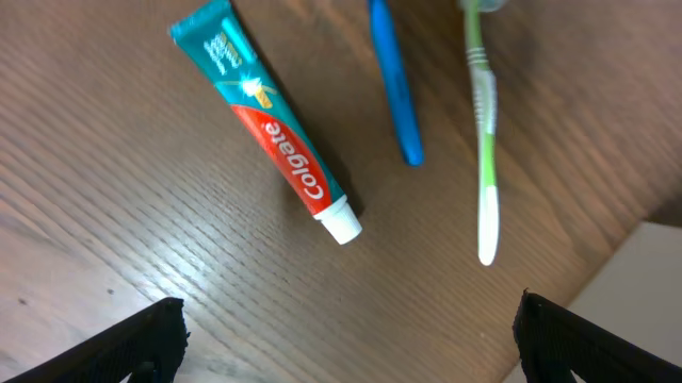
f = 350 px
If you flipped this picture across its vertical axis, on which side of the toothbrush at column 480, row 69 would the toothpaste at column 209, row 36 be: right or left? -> right
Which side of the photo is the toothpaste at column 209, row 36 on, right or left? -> left
